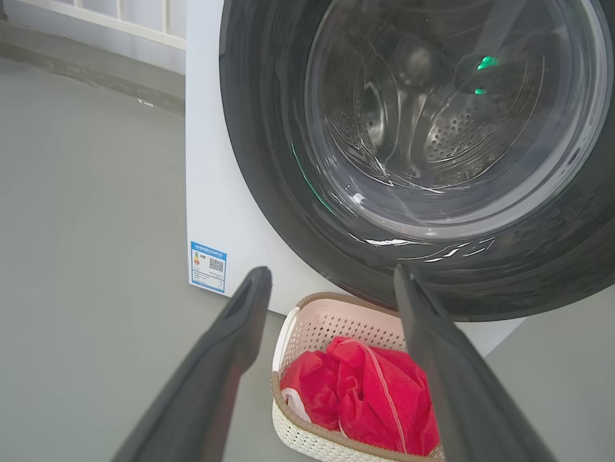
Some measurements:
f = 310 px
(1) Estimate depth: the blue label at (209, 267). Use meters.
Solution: 0.597 meters
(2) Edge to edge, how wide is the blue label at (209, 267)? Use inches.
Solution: 2.8 inches
